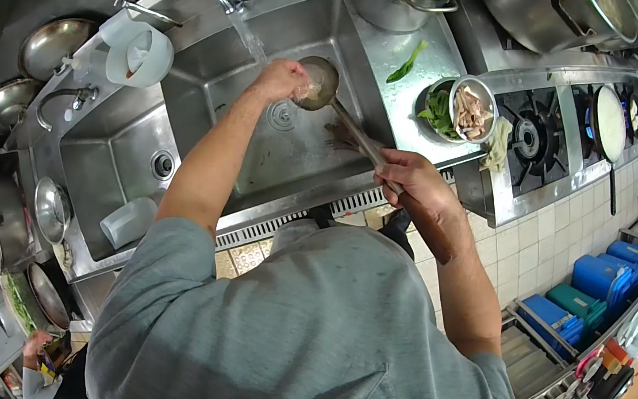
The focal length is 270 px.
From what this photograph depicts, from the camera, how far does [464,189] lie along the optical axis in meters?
0.880

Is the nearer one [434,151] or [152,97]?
[434,151]

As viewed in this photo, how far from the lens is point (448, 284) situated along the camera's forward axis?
0.381 meters

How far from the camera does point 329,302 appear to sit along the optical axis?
25.9 centimetres

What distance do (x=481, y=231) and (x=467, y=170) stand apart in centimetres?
116.8

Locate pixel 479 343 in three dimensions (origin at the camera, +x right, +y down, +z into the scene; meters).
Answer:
(0.250, 0.223, 0.325)

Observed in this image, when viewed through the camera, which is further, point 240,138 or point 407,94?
point 407,94

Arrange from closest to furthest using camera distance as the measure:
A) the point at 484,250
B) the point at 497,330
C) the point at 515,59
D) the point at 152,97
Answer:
1. the point at 497,330
2. the point at 515,59
3. the point at 152,97
4. the point at 484,250

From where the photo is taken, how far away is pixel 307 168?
0.920 metres

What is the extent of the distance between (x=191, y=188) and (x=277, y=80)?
273 mm

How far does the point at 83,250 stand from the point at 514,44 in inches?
59.30

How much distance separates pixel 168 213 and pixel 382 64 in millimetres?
546

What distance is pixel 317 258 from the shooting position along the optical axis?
34.3 centimetres

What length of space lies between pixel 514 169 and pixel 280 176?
77.6cm

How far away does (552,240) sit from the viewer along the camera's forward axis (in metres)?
1.684

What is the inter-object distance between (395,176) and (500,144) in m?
0.452

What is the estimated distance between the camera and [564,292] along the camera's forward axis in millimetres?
1653

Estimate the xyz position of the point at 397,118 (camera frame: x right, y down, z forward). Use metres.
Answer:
(0.181, -0.188, 0.596)

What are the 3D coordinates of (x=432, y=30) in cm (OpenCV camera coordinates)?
(28.6, -43.4, 55.6)

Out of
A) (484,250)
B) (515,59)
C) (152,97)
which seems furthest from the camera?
(484,250)

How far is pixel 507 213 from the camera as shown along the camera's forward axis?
2.243 feet

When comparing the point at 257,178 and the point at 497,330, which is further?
the point at 257,178

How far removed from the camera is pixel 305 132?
0.936 meters
